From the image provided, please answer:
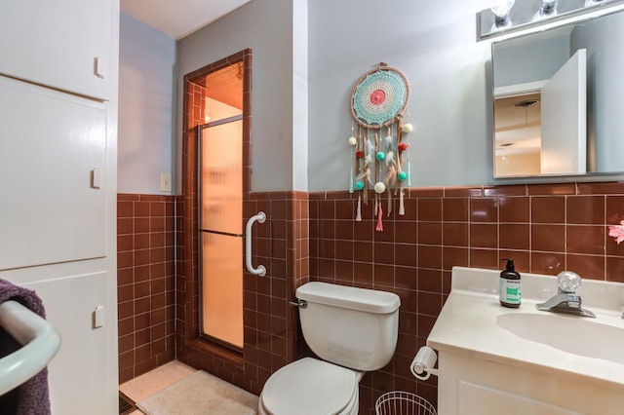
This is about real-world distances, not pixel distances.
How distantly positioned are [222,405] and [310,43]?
7.15 ft

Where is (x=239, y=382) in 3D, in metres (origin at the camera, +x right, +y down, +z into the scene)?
(-0.46, 1.10, 1.74)

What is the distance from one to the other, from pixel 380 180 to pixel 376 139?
0.70ft

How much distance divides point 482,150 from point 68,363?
184 cm

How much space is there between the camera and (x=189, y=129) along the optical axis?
2.04 meters

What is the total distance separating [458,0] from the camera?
4.05ft

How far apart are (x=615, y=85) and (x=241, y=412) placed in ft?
7.32

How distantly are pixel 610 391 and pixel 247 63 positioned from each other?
2.00m

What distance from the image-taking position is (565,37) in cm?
106

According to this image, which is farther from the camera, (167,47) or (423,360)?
(167,47)

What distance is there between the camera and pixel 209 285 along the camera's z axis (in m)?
2.05

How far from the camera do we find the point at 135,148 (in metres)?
1.88

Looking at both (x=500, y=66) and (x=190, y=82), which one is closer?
(x=500, y=66)

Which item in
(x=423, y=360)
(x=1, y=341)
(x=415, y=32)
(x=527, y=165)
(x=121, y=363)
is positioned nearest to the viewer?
(x=1, y=341)

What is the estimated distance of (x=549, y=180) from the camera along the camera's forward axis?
1087mm

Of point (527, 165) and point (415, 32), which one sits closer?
point (527, 165)

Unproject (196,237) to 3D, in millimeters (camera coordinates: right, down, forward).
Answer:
(-871, 224, 2080)

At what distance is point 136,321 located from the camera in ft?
6.12

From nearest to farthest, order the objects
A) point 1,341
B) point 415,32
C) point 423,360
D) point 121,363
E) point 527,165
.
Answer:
point 1,341
point 423,360
point 527,165
point 415,32
point 121,363

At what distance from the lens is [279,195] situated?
1562mm

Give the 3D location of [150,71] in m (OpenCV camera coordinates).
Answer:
(-1.15, -0.97, 1.96)

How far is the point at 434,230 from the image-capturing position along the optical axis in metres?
1.29

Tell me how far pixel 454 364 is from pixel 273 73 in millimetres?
1610
